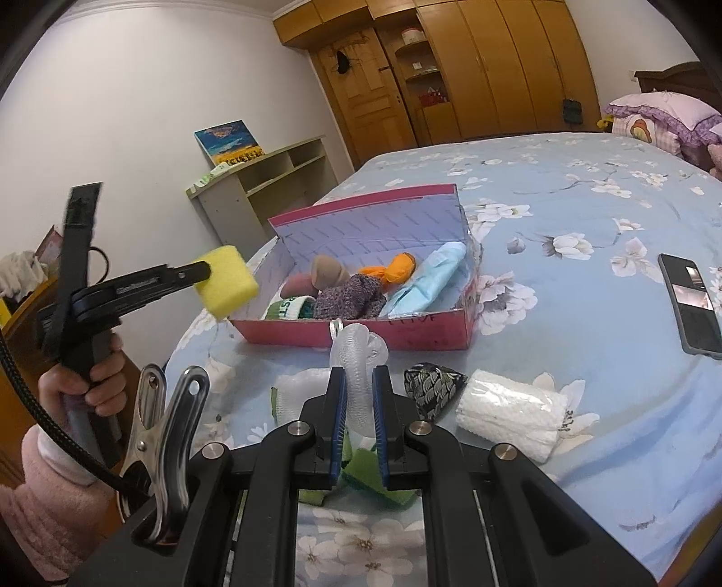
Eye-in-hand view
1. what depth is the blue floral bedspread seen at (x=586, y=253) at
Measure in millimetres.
About 242 millimetres from the camera.
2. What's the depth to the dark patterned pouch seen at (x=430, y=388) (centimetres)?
Roughly 19 centimetres from the viewpoint.
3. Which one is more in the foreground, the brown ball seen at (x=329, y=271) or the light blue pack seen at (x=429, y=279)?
The light blue pack is nearer the lens.
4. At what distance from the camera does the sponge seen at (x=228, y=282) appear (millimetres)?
I'd say 247 millimetres.
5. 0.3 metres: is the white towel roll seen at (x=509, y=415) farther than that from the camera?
no
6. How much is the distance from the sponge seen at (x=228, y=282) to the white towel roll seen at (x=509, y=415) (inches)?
My estimate is 10 inches.
